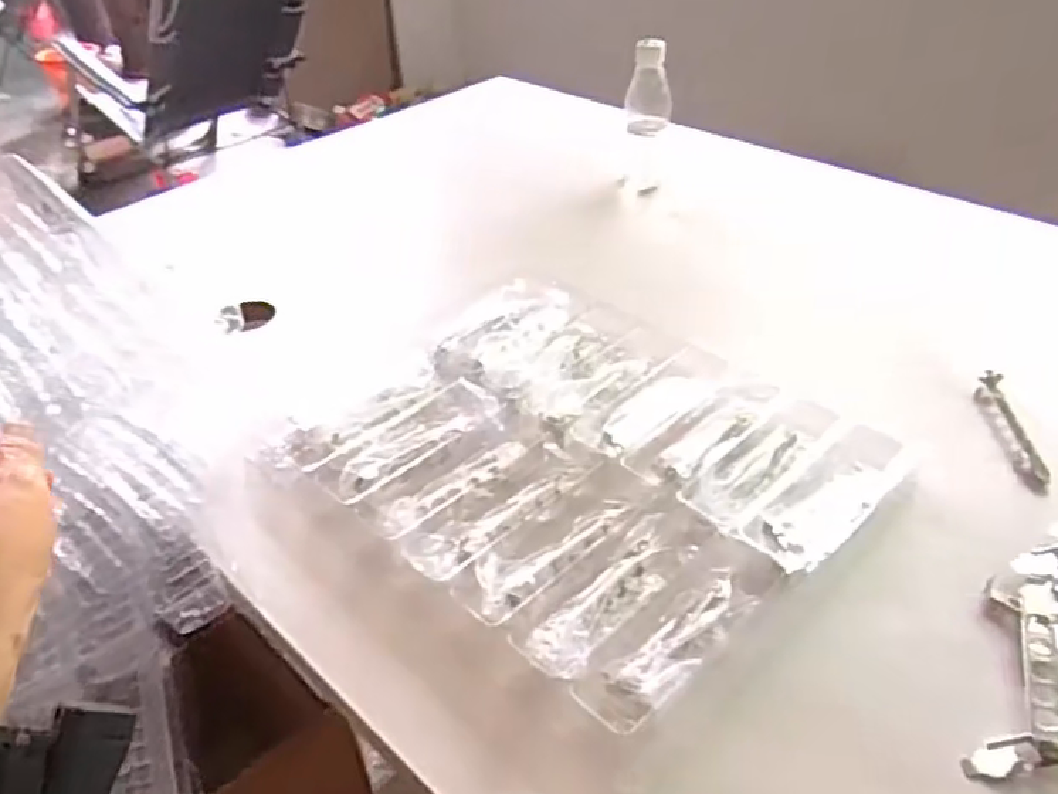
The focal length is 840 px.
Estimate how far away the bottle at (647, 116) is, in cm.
101.9
